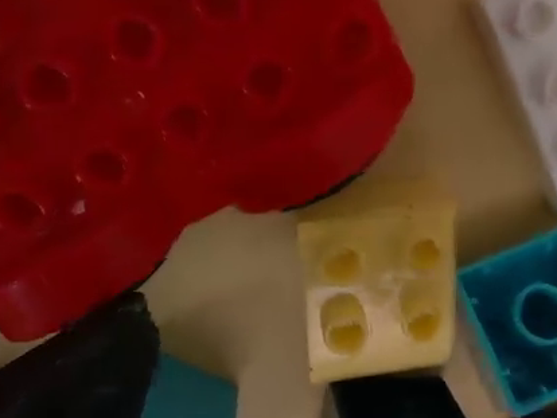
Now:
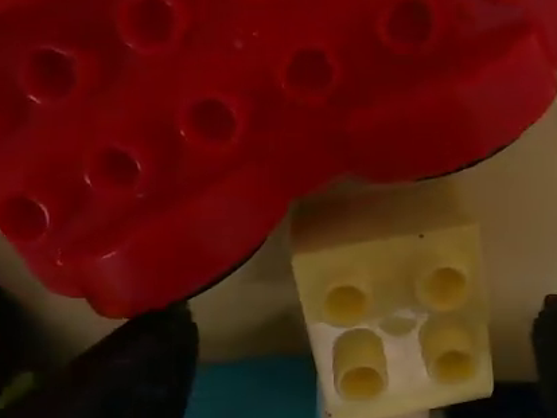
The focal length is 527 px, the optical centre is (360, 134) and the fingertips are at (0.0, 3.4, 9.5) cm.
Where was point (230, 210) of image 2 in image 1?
[123, 242]
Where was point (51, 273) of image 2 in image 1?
out of view
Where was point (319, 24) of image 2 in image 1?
[192, 86]
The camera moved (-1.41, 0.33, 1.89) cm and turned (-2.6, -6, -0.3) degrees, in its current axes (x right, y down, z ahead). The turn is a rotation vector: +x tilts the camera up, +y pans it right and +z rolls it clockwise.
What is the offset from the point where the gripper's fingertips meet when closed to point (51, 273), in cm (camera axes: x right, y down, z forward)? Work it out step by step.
Same point in image 1: out of view, so can't triangulate
Depth by eye ≈ 8.3 cm
Right of the camera = (x − centre x) × depth / focal length = (51 − 360) × 8.3 / 527 = -4.9 cm
Down from the camera = (y − centre y) × depth / focal length = (273 − 134) × 8.3 / 527 = 2.2 cm
From the fingertips = (right, down, depth) − fingertips = (-4.9, 2.2, 8.3) − (0.0, 3.4, 9.5) = (-4.9, -1.2, -1.2) cm
Would closing now pinch that exact spot? maybe
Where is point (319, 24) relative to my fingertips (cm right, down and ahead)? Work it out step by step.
Same point in image 1: (192, 86)
Lens distortion: small
Without the rotation = (192, 86) rotated by (2.6, 6, 0.3) degrees = (251, 63)
Parallax in x = 251 − 319 = -68 px
Pixels from centre = 251 − 360 = -109 px
Depth = (focal length × move right − pixels from centre × move ahead) / parallax = (527 × (-1.41) − (-109) × 1.89) / (-68) = (-743.07 − (-206.01)) / (-68) = -537.06 / (-68) = 7.9 cm
Right of the camera = (x − centre x) × depth / focal length = (319 − 360) × 7.9 / 527 = -0.6 cm
Down from the camera = (y − centre y) × depth / focal length = (24 − 134) × 7.9 / 527 = -1.6 cm
From the fingertips = (right, down, depth) − fingertips = (-0.6, -1.6, 7.9) − (0.0, 3.4, 9.5) = (-0.6, -5.0, -1.6) cm
Would closing now pinch that exact spot? no
